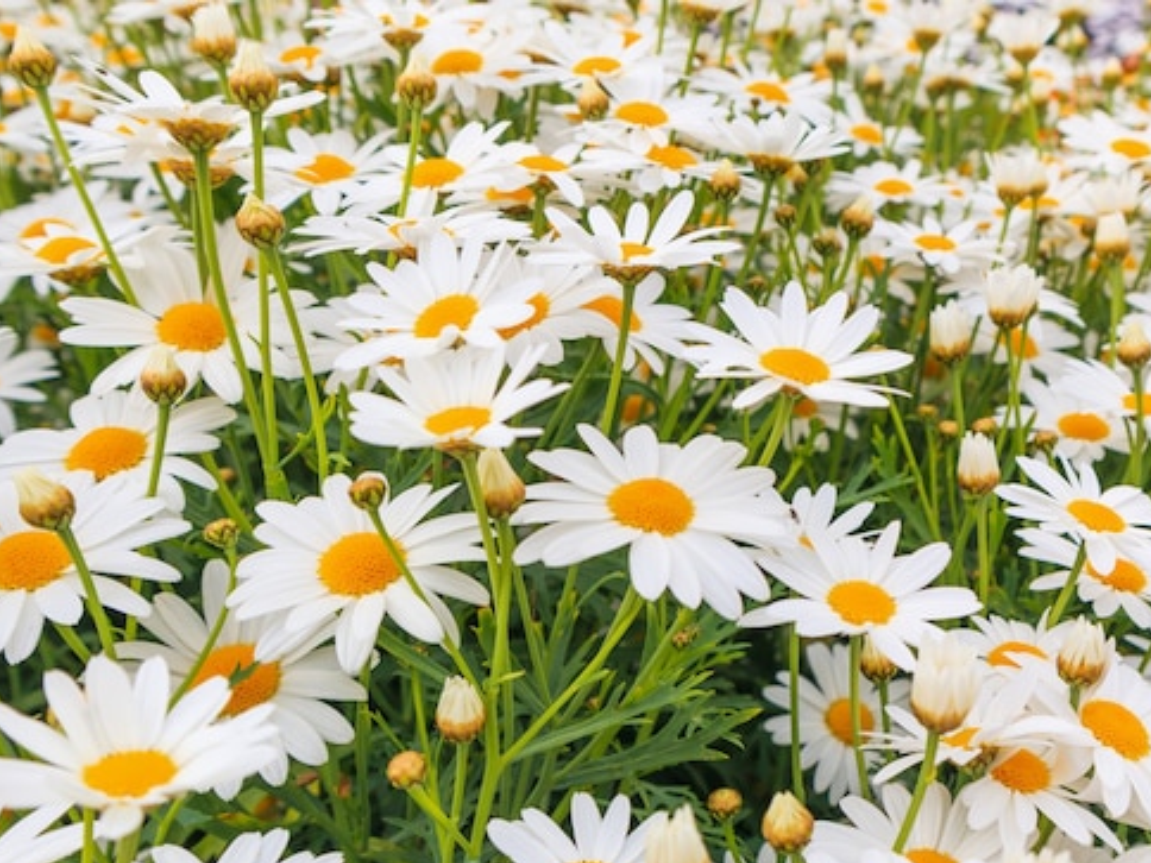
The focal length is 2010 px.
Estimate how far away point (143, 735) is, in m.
0.314
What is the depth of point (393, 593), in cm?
36.2
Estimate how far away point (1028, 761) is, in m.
0.371
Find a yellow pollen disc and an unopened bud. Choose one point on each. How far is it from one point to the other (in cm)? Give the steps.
Yellow pollen disc: pixel (129, 773), depth ≈ 30.8 cm
Unopened bud: pixel (676, 854), depth ≈ 30.6 cm
Difference in the image plane ≈ 8.4 cm
Depth difference = 30.8 - 30.6 = 0.2 cm
Total distance = sqrt(difference in the image plane^2 + depth difference^2) = sqrt(8.4^2 + 0.2^2) = 8.4 cm
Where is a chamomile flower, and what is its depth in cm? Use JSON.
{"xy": [657, 514], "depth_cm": 36.5}
